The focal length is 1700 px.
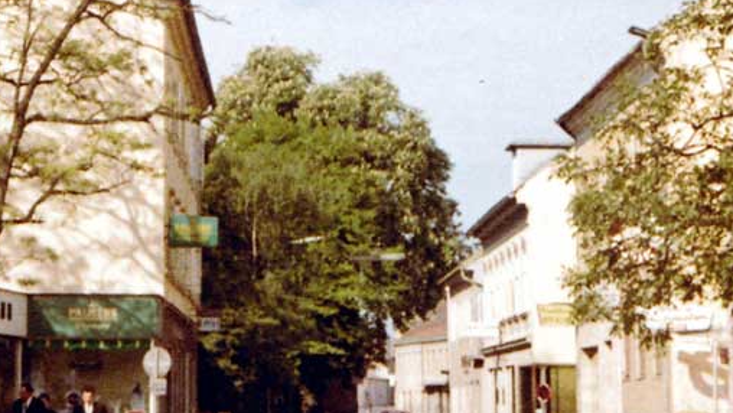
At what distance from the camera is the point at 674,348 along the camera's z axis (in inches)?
1231

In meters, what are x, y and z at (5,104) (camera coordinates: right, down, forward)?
(-7.58, -2.13, 35.43)

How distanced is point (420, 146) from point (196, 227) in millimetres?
31447

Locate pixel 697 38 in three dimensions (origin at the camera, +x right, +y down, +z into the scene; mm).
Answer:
(3829, -1945, 19803)

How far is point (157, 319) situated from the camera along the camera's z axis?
36.1m

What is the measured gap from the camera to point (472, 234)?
215 ft

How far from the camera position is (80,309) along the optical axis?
35.8m

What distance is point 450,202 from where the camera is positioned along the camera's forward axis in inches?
2809

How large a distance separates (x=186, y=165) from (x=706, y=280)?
31424 millimetres

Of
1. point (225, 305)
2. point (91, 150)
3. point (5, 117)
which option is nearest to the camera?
point (91, 150)

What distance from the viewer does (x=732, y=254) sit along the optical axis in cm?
1979

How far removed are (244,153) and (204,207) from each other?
3423 mm

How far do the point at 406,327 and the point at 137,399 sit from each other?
3306 centimetres

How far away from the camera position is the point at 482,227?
63173 millimetres

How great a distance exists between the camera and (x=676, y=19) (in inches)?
771

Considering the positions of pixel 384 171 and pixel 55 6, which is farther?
pixel 384 171

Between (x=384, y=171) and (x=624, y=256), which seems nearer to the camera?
(x=624, y=256)

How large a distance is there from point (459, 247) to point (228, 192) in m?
15.0

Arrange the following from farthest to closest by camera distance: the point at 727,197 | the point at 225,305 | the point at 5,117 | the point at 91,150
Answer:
the point at 225,305 → the point at 5,117 → the point at 91,150 → the point at 727,197

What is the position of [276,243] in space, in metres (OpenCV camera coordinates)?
(-3.16, 1.29, 59.46)

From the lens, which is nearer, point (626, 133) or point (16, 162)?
point (626, 133)

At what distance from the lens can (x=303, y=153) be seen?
209 feet

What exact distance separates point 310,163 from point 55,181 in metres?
32.3
